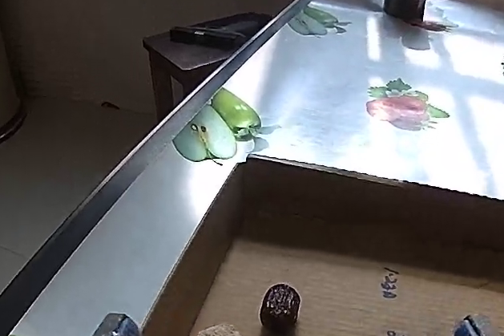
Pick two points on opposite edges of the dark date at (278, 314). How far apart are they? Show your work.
Real size ≈ 2.6 cm
Endpoints: (274, 333), (285, 283)
Apparent size = √((285 − 274)² + (333 − 283)²) = 51 px
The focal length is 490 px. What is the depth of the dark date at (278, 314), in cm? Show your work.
Distance from the camera = focal length × real size / apparent size = 490 × 2.6 / 51 = 25.0 cm
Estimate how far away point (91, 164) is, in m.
1.57
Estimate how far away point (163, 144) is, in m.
0.33
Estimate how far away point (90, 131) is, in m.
1.72
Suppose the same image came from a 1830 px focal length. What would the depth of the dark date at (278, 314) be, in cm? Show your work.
Distance from the camera = focal length × real size / apparent size = 1830 × 2.6 / 51 = 93.3 cm
